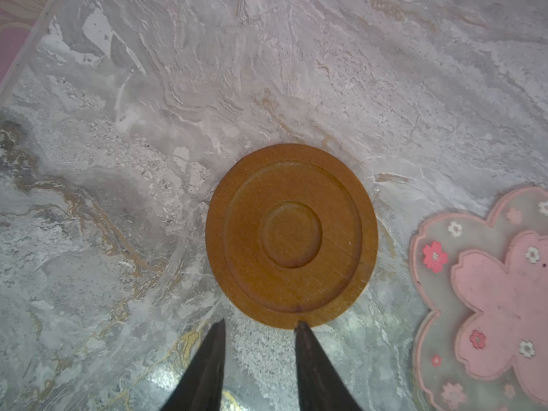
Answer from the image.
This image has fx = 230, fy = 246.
Compute the depth of the point at (310, 28) in camera coordinates. Report lengths in centimeters. Return JSON.
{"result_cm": 17.3}
Which is farther away in this picture, the point at (410, 44) or the point at (164, 239)? Return JSON.
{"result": "point at (410, 44)"}
What's the length of the vector from the point at (240, 121) to the point at (410, 44) (centimeters)? Return JSON.
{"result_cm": 13.8}
How far away from the viewer does the point at (376, 261) sit (centimeters)? Return JSON.
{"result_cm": 16.1}
From the viewpoint of this shot, is the point at (99, 158) under 33 cm away? Return JSON.
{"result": true}
